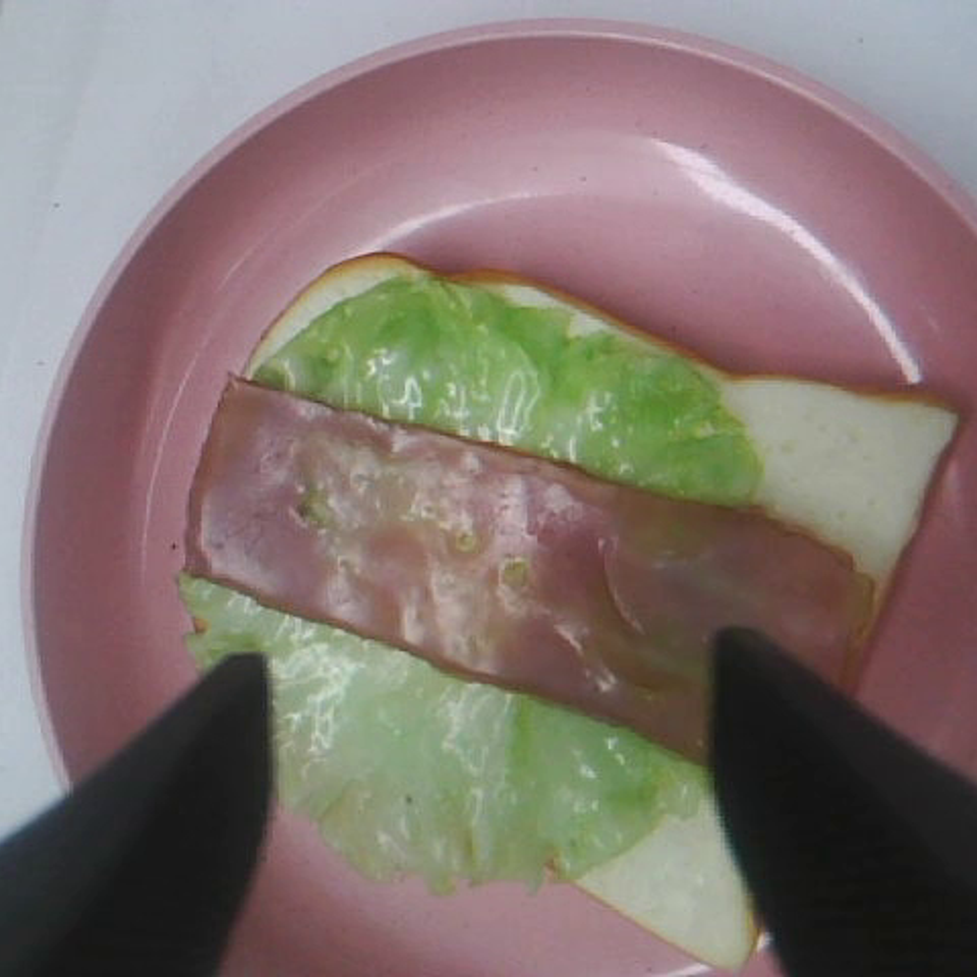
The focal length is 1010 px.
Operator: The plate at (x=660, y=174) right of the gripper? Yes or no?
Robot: Yes.
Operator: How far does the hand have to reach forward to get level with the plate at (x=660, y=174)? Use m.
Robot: 0.112 m.
